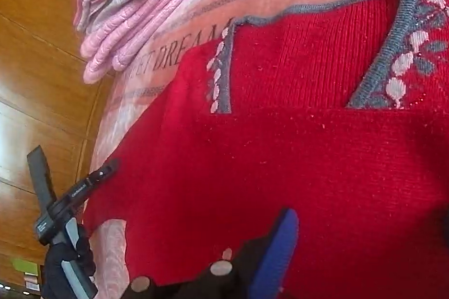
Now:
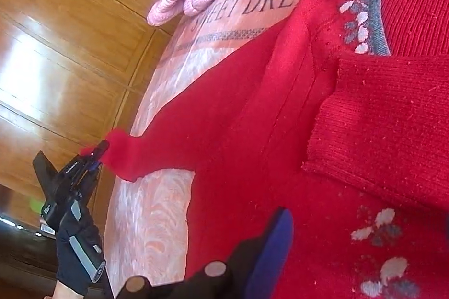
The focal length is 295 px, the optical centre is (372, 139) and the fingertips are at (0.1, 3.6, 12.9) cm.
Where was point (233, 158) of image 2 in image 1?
[148, 210]
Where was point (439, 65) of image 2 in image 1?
[252, 119]
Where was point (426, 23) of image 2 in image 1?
[255, 76]
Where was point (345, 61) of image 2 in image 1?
[199, 121]
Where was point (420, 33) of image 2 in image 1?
[250, 87]
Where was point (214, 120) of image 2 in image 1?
[135, 175]
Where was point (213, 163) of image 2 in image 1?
[137, 214]
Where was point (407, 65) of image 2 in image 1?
[233, 122]
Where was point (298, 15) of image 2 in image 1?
[180, 76]
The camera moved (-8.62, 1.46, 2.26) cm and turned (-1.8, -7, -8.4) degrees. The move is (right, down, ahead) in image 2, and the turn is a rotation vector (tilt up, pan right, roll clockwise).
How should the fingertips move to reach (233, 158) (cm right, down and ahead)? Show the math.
Match in image 1: (148, 210)
Lens distortion: too large to triangulate
Depth by eye ≈ 23.2 cm
Right of the camera ≈ -11.9 cm
Down from the camera ≈ 1.6 cm
From the fingertips = (right, down, depth) - fingertips = (-11.9, 1.6, 23.2) - (0.1, 3.6, 12.9) = (-12.0, -2.0, 10.3) cm
Between the fingers? no
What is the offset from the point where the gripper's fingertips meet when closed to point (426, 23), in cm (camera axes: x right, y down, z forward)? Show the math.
Match in image 1: (255, 76)
Lens distortion: too large to triangulate
Depth by eye ≈ 17.8 cm
Right of the camera ≈ 3.5 cm
Down from the camera ≈ -7.5 cm
From the fingertips = (right, down, depth) - fingertips = (3.5, -7.5, 17.8) - (0.1, 3.6, 12.9) = (3.4, -11.1, 4.9) cm
Between the fingers? no
